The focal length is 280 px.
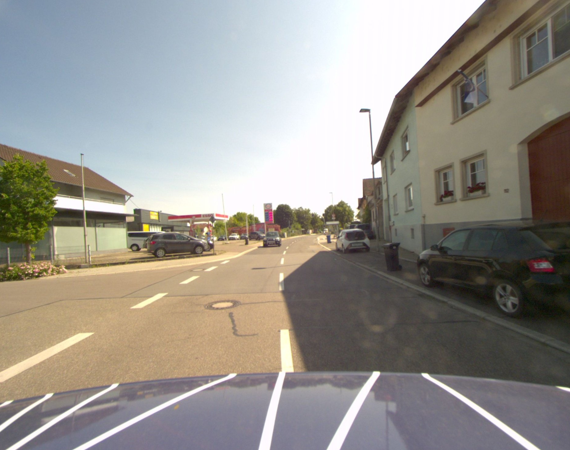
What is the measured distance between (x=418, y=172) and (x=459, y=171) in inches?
106

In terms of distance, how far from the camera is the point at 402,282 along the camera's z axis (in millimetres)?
8325

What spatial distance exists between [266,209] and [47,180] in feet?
141

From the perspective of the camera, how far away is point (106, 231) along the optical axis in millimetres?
24054

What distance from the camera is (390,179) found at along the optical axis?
20482 mm

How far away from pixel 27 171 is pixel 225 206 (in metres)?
26.8

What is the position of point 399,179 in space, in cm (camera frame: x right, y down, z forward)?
(689, -269, 1698)

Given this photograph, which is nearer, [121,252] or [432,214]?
[432,214]

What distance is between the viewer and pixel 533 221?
7.48 metres

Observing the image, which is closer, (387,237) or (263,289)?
(263,289)

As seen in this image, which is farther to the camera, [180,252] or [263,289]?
[180,252]

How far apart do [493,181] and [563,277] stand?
5.51m

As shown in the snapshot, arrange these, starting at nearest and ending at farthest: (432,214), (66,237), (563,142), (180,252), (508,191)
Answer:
(563,142) < (508,191) < (432,214) < (180,252) < (66,237)

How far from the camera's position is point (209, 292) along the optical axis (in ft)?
26.5

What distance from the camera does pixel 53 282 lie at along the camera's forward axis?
11.9m

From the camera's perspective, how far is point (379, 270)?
418 inches

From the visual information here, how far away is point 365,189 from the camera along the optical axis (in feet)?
147

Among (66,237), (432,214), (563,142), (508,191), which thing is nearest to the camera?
(563,142)

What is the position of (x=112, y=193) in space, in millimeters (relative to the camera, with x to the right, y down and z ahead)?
(-19079, -3425, 30603)

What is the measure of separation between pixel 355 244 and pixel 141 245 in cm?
2148

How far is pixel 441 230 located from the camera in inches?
426

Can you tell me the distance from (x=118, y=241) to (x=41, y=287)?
1700cm

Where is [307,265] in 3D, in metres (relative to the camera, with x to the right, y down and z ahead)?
(1.03, 1.98, 13.30)
